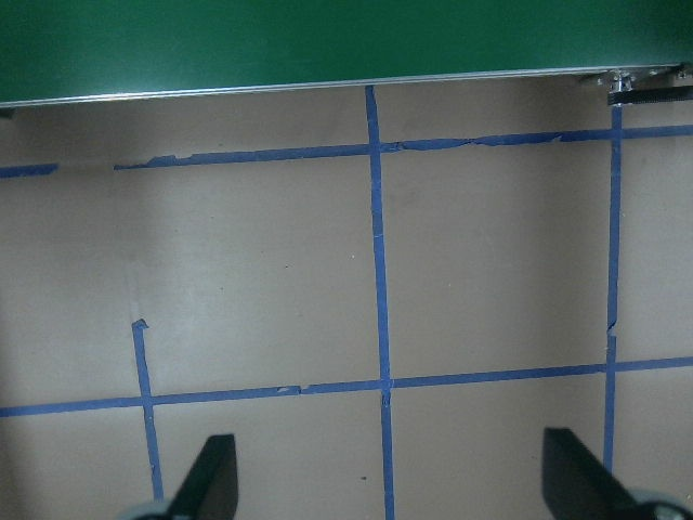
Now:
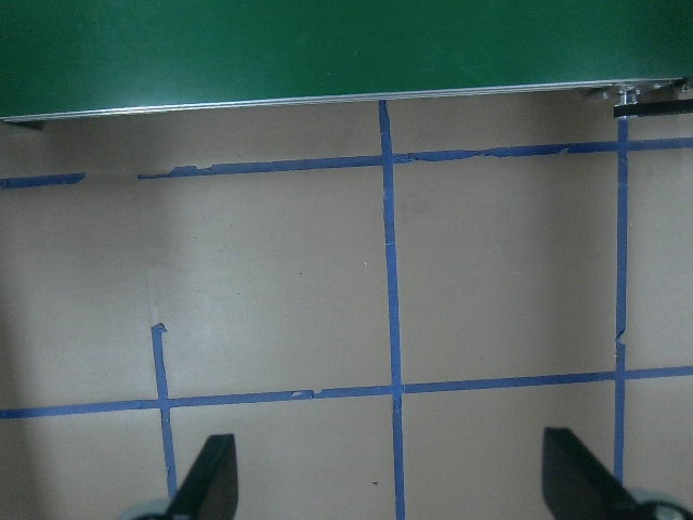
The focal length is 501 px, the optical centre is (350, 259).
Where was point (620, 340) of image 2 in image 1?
[612, 332]
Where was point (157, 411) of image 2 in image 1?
[140, 408]
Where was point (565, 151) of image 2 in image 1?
[558, 139]
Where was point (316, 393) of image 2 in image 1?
[303, 389]
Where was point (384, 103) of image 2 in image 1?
[372, 89]
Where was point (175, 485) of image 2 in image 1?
[161, 483]
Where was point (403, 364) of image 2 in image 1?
[392, 358]
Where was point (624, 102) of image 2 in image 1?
[618, 89]
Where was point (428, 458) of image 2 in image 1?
[417, 453]
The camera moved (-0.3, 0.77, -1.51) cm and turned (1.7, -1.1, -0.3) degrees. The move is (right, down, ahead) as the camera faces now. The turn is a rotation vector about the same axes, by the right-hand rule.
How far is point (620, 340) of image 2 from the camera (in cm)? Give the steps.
Match in image 1: (612, 332)
Lens distortion: small
Corrected for the turn = (612, 332) rotated by (-1.7, 1.1, 0.3) degrees = (625, 350)
Parallax in y = 350 - 340 = 10 px
Pixels from centre = 350 - 259 = 91 px
Depth = (focal length × move down - pixels from centre × move ahead) / parallax = (501 × 0.77 - 91 × (-1.51)) / 10 = (385.77 - (-137.41)) / 10 = 523.18 / 10 = 52.3 cm
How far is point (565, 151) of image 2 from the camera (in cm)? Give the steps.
Match in image 1: (558, 139)
Lens distortion: small
Corrected for the turn = (558, 139) rotated by (-1.7, 1.1, 0.3) degrees = (569, 155)
Parallax in x = 569 - 565 = 4 px, too small to triangulate
Depth ≈ 50.5 cm
